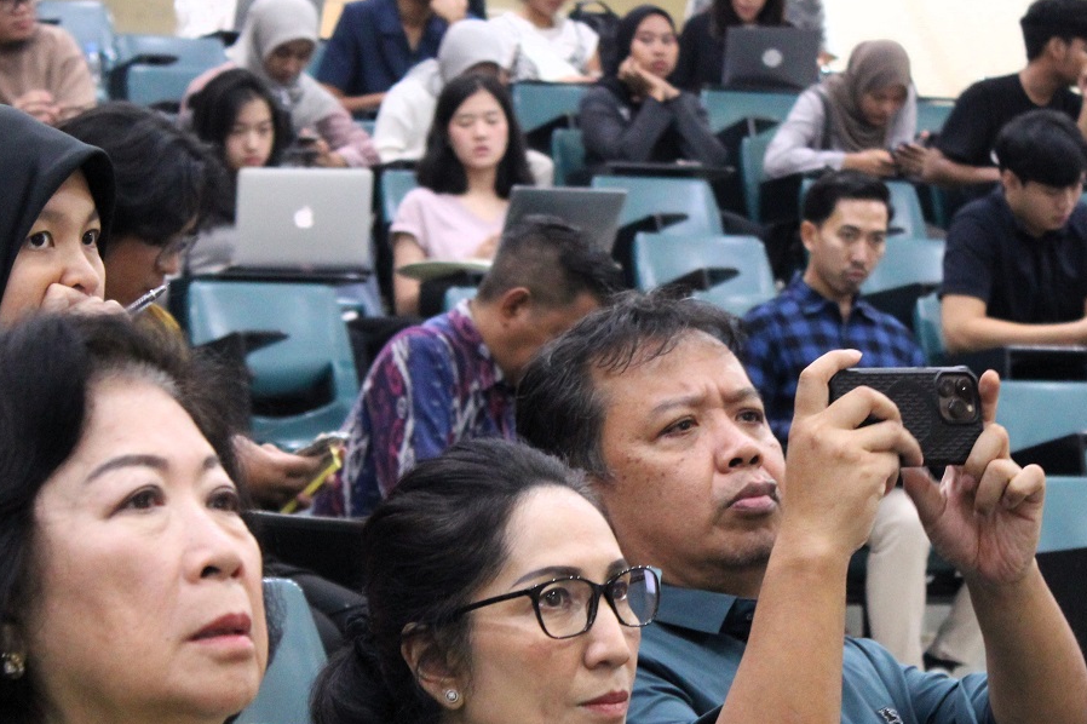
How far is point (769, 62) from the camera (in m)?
7.785
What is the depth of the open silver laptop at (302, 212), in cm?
544.9
